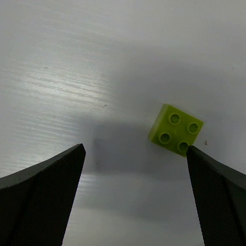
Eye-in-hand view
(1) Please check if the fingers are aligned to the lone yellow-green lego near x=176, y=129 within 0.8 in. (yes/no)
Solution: No
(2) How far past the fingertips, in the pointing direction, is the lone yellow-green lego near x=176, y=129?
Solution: 12 mm
